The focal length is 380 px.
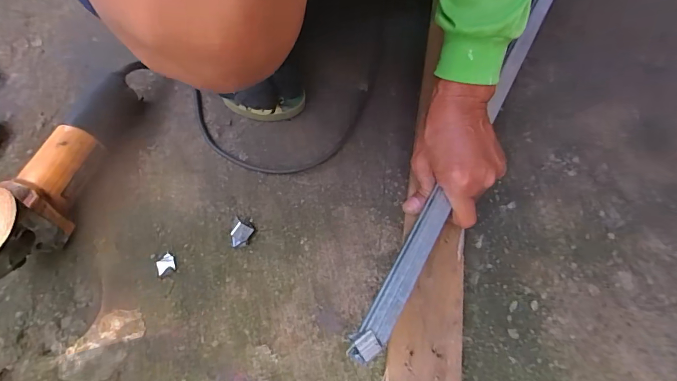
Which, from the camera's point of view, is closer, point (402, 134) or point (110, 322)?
point (110, 322)

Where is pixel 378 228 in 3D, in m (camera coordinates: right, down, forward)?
(0.043, 0.041, 0.415)

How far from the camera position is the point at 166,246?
0.406 metres

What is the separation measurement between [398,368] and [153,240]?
28.3 cm

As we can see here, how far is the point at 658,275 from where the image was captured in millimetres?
389

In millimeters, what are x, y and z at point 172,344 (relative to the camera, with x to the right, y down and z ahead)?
(-158, 146, 357)

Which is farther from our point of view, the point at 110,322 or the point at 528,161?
the point at 528,161

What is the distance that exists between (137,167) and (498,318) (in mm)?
434

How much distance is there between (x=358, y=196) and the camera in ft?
1.425

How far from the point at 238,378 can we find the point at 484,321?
0.769 feet

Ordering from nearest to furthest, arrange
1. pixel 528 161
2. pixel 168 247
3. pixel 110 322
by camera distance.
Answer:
pixel 110 322 → pixel 168 247 → pixel 528 161

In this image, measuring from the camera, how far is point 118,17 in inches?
6.21

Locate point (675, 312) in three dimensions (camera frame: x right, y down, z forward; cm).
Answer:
(31.1, 11.2, 37.2)

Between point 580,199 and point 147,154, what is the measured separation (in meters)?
0.513

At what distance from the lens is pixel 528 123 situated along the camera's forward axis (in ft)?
1.585

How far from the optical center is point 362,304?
375 millimetres

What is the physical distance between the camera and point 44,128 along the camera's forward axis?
0.482 metres

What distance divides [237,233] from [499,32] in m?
0.314

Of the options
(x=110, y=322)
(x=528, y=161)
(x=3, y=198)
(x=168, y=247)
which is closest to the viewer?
(x=3, y=198)

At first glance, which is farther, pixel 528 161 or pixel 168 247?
pixel 528 161

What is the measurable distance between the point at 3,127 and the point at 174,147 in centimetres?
24.1

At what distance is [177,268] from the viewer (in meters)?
0.393

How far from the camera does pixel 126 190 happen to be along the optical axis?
0.438 metres
